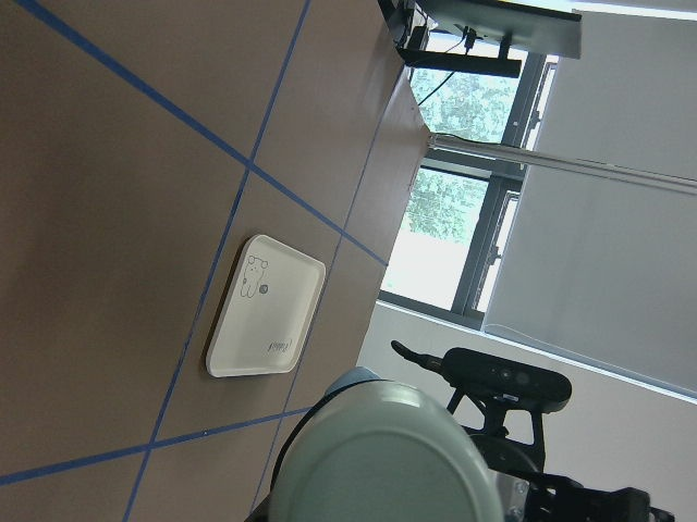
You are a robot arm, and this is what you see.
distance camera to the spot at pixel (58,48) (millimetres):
411
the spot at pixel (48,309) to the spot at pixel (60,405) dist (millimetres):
111
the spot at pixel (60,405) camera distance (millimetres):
512
